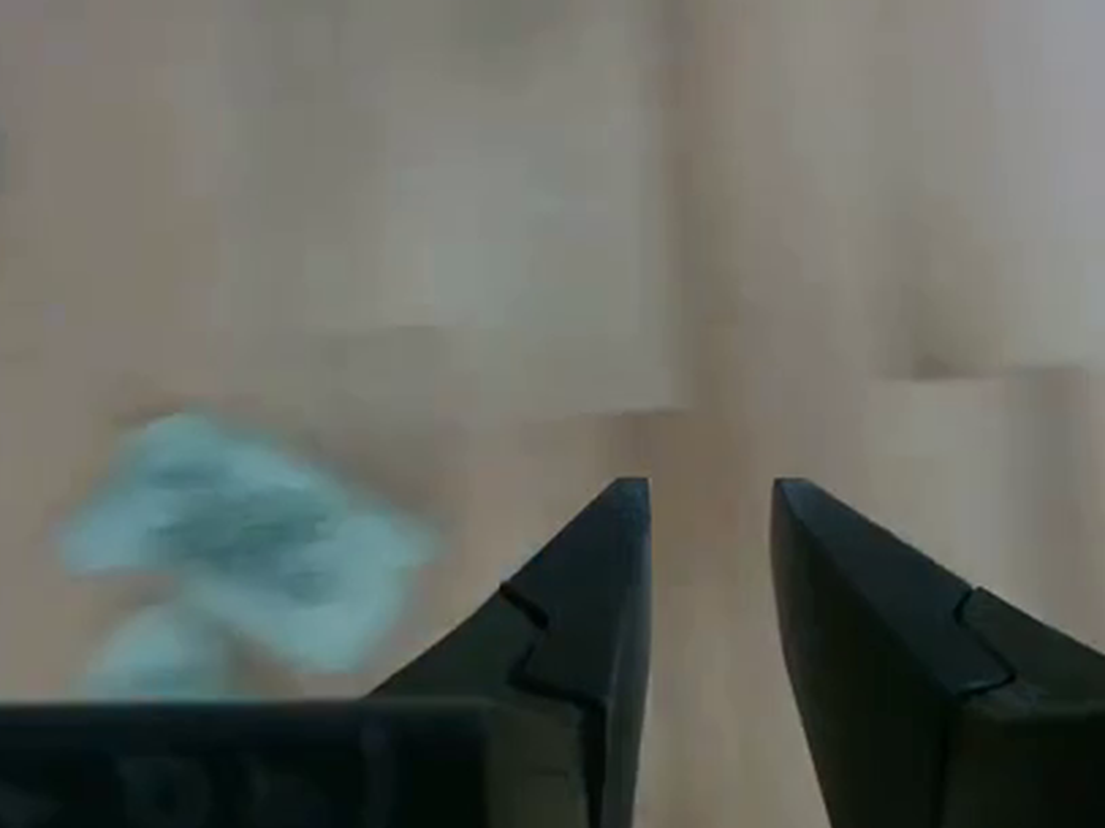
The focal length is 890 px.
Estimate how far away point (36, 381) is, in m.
0.160
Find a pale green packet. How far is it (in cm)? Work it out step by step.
Position in the image: (291, 555)
Edge pixels: (108, 478), (402, 605)
Span in the image = √((402 - 108)² + (605 - 478)²) = 320 px
Physical span ≈ 5.7 cm
Distance from the camera = focal length · physical span / span in the image = 890 · 5.7 / 320 = 15.9 cm
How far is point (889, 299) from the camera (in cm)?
17.7
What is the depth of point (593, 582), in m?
0.077
